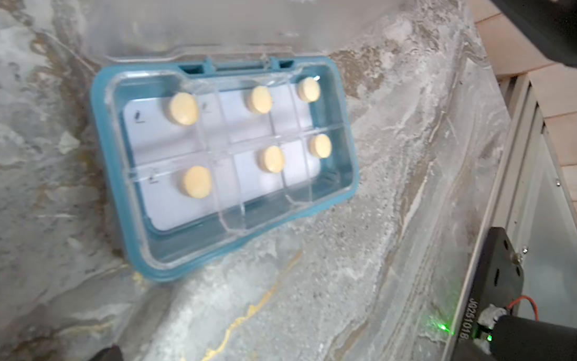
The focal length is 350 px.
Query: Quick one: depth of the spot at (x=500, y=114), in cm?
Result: 36.3 centimetres
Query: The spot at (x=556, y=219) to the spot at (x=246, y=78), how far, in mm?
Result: 478 millimetres
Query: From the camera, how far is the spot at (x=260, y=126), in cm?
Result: 15.9 centimetres
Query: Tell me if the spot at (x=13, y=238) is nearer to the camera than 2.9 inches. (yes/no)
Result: no
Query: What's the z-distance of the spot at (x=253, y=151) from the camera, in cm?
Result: 15.4 centimetres
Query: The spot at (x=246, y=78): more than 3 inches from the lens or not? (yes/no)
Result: yes
